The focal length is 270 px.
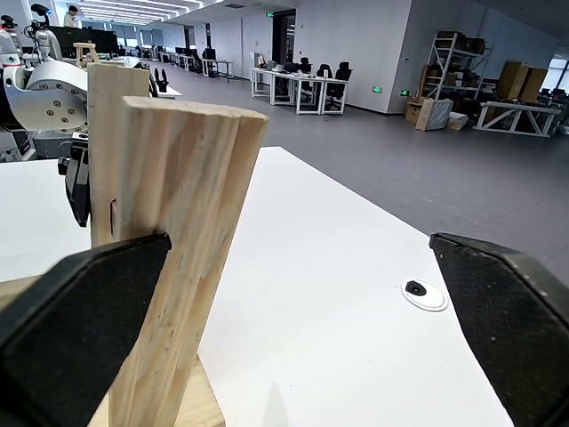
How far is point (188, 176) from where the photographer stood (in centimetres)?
9.4

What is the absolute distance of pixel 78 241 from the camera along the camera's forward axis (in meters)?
0.406

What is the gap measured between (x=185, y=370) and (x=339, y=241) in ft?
1.150

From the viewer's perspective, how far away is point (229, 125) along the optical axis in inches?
3.43

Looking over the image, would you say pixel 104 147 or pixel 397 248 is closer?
pixel 104 147

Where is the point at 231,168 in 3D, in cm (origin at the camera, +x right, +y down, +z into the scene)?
(-2.4, -2.2, 10.1)

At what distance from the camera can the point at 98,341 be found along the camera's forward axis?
0.064m

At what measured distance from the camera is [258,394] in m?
0.238

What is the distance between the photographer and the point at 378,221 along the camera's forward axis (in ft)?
1.760

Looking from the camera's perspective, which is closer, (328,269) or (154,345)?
(154,345)

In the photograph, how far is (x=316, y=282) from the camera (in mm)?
370

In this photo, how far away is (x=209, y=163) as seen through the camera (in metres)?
0.095

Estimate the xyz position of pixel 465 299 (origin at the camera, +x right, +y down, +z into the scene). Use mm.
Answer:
(49, 21, 78)

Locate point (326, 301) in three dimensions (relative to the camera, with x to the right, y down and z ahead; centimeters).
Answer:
(4.0, 9.5, 34.2)

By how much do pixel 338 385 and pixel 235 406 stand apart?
0.094m

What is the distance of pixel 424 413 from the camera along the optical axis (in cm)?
23.5

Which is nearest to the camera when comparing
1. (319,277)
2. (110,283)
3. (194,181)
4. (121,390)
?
(110,283)

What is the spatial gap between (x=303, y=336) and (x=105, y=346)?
0.250 m

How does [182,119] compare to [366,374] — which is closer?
[182,119]

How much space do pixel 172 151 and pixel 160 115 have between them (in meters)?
0.011

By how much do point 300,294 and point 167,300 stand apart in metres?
0.249

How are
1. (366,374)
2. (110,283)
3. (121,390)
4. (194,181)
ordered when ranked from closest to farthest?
(110,283), (194,181), (121,390), (366,374)
